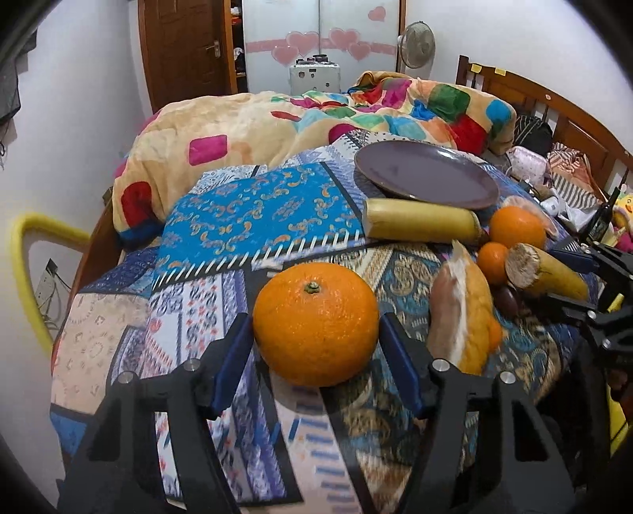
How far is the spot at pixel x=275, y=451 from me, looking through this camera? about 9.5 centimetres
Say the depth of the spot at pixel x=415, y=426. about 10.1 centimetres
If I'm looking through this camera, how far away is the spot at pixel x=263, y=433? about 10.2 centimetres
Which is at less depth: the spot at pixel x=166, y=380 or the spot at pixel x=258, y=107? the spot at pixel x=166, y=380
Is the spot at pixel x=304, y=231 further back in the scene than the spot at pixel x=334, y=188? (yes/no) no
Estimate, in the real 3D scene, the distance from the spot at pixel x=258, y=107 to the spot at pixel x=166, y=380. about 78.3 centimetres
